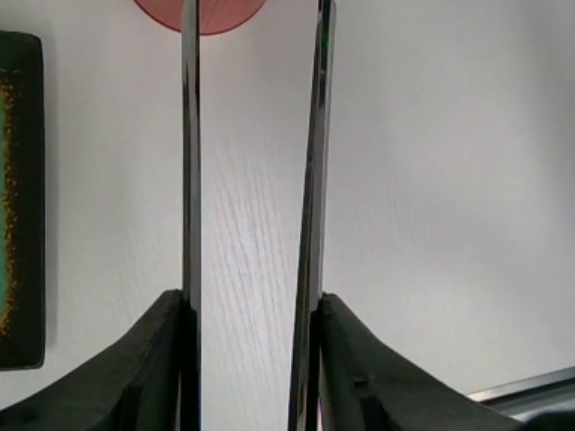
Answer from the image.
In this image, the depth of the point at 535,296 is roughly 0.465m.
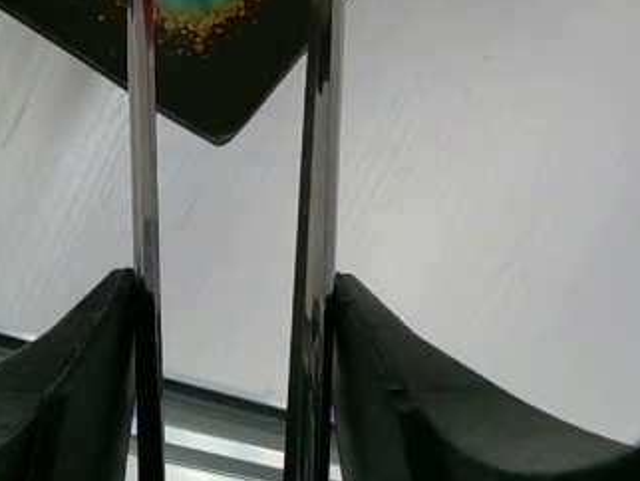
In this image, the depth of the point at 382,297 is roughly 0.322m.
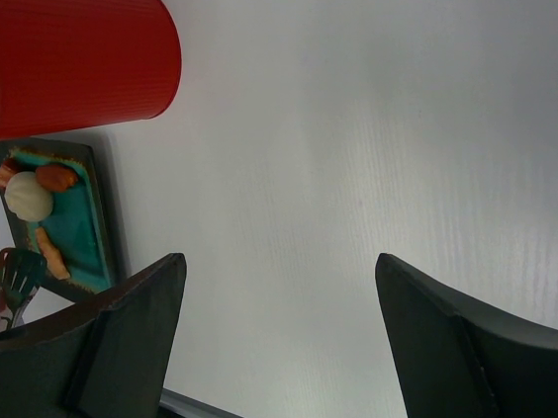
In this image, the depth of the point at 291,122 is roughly 0.266m.
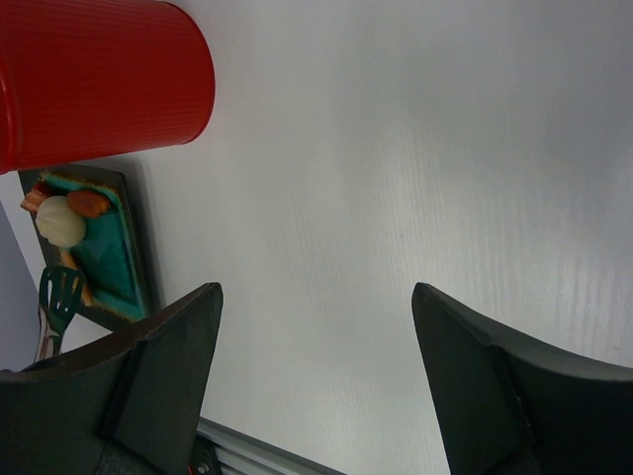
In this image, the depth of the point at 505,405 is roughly 0.076m.
